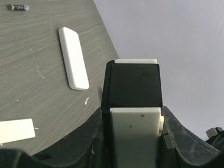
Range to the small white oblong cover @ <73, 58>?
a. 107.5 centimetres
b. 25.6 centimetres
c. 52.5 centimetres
c. 52.5 centimetres
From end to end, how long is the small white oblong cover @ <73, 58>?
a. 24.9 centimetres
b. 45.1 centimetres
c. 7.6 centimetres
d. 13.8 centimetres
d. 13.8 centimetres
